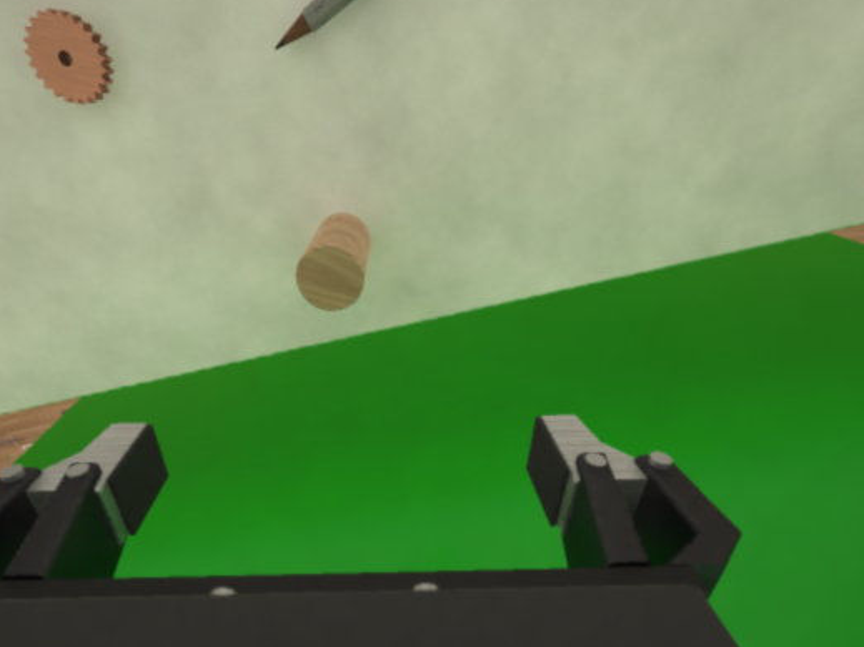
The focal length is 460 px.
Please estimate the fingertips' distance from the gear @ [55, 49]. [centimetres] Around 25.4 cm to the gear @ [55, 49].
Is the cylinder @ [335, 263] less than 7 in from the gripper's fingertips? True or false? true
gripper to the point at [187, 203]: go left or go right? Confirmed: left.
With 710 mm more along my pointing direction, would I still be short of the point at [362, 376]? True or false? false
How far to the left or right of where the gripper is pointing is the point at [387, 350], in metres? About 0.020 m to the right.
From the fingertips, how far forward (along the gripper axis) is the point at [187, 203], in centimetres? That'd be 18.5 cm.
